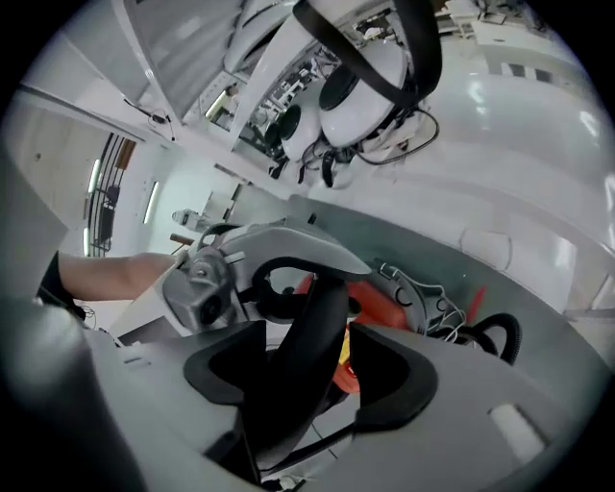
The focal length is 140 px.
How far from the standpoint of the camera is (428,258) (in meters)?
0.483

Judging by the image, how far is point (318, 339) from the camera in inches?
2.86

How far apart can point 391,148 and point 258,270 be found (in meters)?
0.448

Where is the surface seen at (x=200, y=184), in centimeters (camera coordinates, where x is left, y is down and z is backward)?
(323.9, -199.6, -359.7)

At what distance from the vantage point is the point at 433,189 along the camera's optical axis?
0.276 m

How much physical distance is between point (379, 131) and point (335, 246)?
42.9 cm

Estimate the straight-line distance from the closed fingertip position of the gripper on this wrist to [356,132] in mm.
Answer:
424

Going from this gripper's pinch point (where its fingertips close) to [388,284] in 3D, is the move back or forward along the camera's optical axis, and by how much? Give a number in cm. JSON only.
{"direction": "forward", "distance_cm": 16.7}

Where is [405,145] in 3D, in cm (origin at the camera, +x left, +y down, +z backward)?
(-26.7, -28.2, -29.8)

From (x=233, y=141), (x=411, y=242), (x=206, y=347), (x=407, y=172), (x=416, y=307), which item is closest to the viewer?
(x=206, y=347)

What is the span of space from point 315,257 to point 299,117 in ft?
2.254

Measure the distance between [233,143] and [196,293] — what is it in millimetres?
1019

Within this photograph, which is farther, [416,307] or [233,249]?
[416,307]

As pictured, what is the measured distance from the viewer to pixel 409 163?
0.962 ft

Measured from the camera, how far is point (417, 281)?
1.609 feet

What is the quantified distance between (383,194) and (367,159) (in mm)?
515

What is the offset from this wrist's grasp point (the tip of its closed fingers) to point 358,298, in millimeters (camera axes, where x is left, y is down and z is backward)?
(-100, 35, -141)

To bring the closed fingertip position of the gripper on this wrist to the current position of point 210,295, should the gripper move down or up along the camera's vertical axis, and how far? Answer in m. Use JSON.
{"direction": "up", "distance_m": 0.027}

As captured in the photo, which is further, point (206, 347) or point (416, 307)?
point (416, 307)

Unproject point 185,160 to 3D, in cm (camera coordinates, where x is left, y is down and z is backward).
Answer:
(366.3, -268.7, -321.2)

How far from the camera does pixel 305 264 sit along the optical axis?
0.095m

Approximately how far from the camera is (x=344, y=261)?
98mm

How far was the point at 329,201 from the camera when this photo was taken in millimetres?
1079

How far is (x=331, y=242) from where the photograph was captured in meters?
0.095

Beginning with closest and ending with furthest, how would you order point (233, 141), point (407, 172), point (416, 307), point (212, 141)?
point (416, 307) → point (407, 172) → point (233, 141) → point (212, 141)

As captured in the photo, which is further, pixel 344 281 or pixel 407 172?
pixel 407 172

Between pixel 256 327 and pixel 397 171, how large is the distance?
1.447 feet
